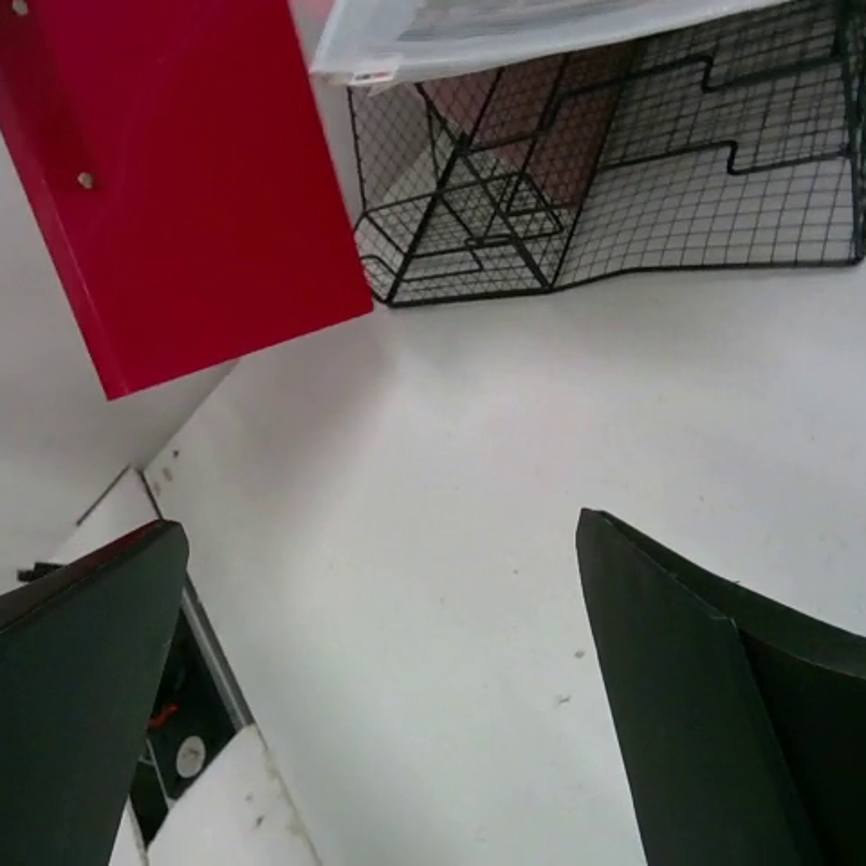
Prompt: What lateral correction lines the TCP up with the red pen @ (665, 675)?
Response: I can't find the red pen in this picture.

